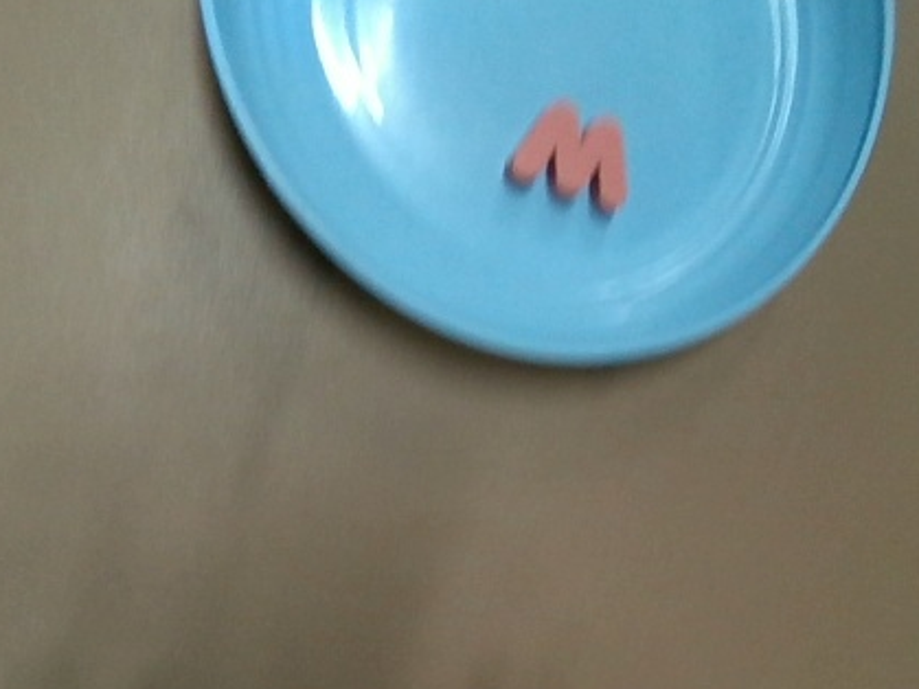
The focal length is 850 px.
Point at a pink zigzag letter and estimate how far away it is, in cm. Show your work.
Position in the image: (588, 156)
Edges: (527, 138), (625, 169)
Size in the image = √((625 − 527)² + (169 − 138)²) = 103 px
Real size ≈ 3.0 cm
Depth = focal length × real size / size in the image = 850 × 3.0 / 103 = 24.8 cm
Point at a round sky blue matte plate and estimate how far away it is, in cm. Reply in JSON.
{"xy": [393, 42], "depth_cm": 23.6}
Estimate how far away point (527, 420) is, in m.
0.253
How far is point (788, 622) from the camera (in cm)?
27.8
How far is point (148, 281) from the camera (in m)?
0.226
